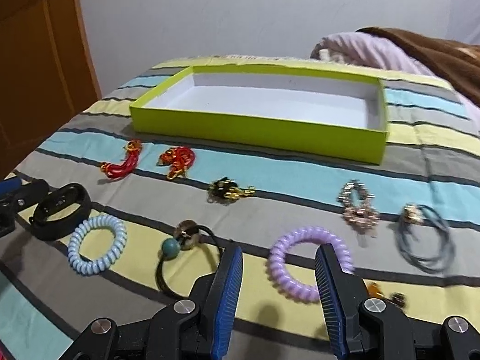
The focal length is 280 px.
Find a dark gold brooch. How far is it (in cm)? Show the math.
Position in the image: (229, 191)
Endpoints: (211, 184), (249, 197)
Span in the image = √((249 − 211)² + (197 − 184)²) = 40 px
Physical span ≈ 3.2 cm
Distance from the camera = focal length × physical span / span in the image = 280 × 3.2 / 40 = 22.4 cm
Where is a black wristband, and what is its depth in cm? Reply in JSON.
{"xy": [62, 209], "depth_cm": 20.9}
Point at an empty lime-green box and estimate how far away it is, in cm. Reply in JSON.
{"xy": [261, 131], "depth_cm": 25.4}
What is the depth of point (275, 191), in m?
0.22
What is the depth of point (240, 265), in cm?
11.3
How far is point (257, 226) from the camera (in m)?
0.19
